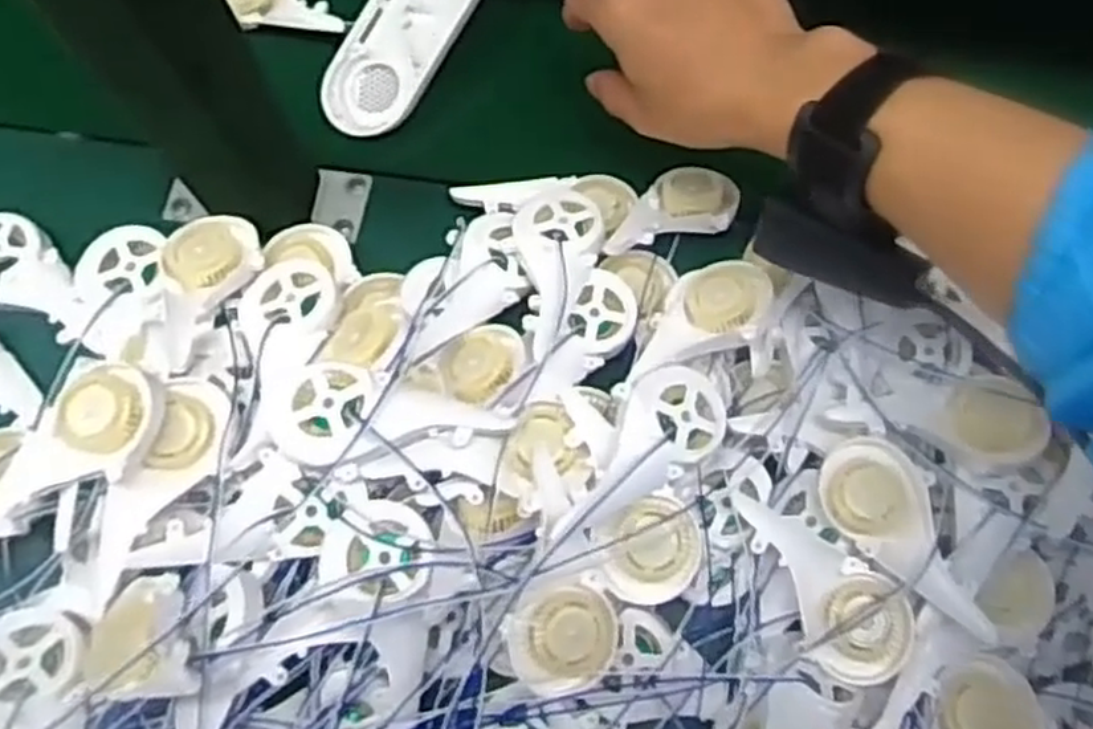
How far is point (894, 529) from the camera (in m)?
0.38
